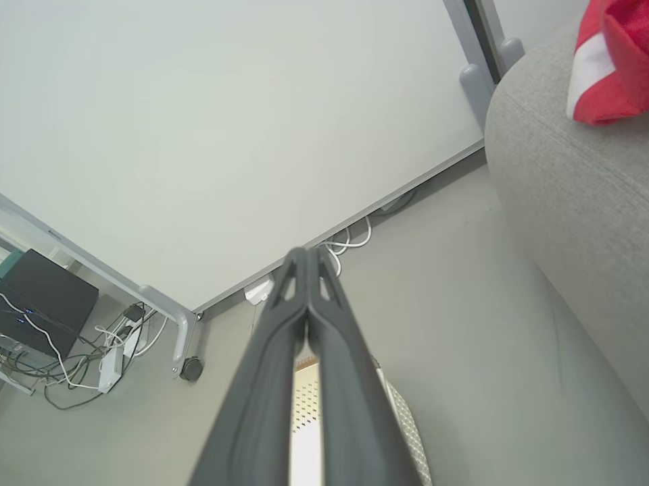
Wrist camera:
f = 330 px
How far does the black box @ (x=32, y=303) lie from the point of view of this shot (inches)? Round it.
Around 62 inches.
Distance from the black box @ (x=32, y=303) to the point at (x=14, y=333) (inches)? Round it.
About 8 inches apart.
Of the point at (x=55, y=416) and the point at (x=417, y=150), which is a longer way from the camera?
The point at (x=55, y=416) sits farther back.
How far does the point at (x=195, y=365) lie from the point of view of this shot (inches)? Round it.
35 inches from the camera.
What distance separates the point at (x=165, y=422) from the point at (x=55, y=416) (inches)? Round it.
Somewhere around 33 inches.
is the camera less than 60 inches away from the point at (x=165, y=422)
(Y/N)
Y
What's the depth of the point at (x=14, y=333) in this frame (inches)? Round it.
It's about 56 inches away.
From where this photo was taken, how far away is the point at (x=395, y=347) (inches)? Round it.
Roughly 24 inches from the viewpoint.
